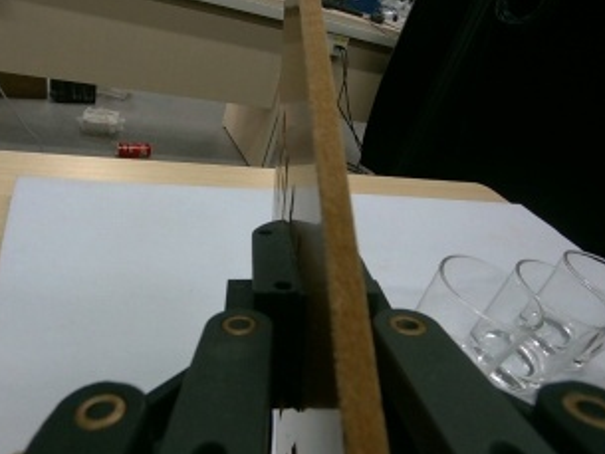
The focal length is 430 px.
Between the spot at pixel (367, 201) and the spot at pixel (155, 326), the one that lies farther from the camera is the spot at pixel (367, 201).
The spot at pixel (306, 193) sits 8.3cm from the camera.
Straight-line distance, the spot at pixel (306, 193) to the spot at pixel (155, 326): 24.9cm.
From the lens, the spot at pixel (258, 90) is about 177.7cm away.
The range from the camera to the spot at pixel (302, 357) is 8.2cm.
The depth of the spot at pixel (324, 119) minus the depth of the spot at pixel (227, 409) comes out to 2.5cm.
